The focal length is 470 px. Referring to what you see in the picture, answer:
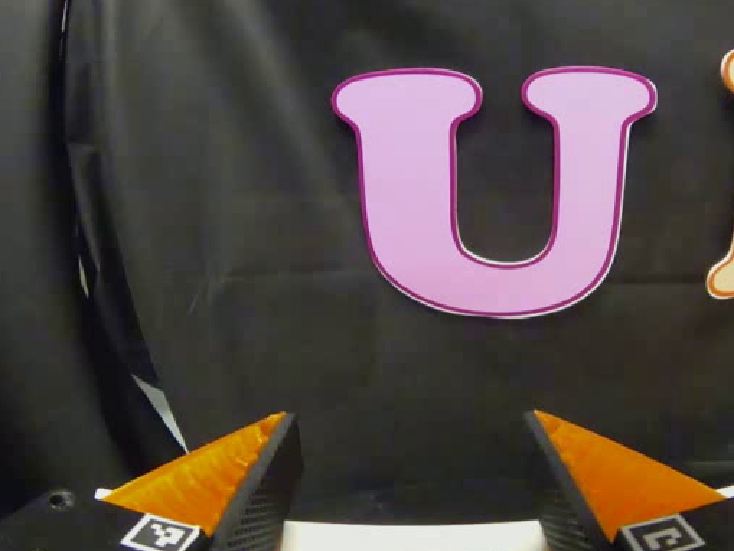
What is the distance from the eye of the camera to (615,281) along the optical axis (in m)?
0.41

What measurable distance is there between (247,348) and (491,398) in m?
0.27

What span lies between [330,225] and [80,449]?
0.41 metres

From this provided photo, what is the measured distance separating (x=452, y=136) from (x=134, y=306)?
373mm

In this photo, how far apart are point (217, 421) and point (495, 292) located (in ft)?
1.15

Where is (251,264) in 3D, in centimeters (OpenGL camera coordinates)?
(-11.2, 1.0, -43.5)

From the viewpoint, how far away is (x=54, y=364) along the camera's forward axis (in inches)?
15.14

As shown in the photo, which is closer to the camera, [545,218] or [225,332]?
[545,218]

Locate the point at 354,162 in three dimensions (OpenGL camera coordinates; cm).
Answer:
(-1.3, 11.9, -41.8)

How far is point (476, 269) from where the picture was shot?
0.43m

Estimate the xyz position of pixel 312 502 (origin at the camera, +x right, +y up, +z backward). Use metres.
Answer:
(-0.079, -0.343, -0.539)

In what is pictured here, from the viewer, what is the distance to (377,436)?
0.51 m

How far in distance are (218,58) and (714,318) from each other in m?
0.60

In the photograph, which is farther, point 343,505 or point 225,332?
point 343,505

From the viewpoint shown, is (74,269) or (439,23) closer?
(439,23)

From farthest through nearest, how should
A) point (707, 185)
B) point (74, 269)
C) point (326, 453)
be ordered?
1. point (326, 453)
2. point (74, 269)
3. point (707, 185)

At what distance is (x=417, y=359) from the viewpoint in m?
0.48

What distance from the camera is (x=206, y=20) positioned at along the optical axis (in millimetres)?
369

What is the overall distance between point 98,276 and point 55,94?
0.712ft

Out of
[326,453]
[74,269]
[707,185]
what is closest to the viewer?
[707,185]

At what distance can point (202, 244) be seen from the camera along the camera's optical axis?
42.5cm

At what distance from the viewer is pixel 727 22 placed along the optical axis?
26.2 centimetres

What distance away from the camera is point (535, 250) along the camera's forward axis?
0.41 metres
